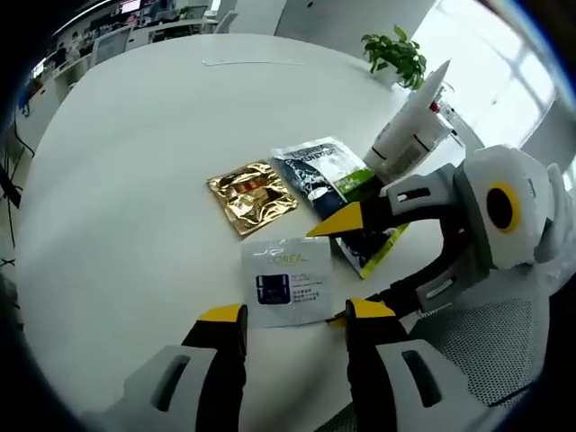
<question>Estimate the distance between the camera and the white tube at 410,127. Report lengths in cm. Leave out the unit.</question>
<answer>16.8</answer>
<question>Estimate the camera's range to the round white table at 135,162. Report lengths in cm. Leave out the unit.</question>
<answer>14.4</answer>
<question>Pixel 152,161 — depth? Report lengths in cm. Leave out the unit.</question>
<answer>15.1</answer>
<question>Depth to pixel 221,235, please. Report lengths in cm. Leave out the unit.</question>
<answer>14.3</answer>
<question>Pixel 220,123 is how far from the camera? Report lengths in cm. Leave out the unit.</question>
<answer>20.2</answer>
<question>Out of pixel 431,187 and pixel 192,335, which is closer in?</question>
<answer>pixel 192,335</answer>
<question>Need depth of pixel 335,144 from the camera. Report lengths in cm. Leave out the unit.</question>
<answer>24.1</answer>
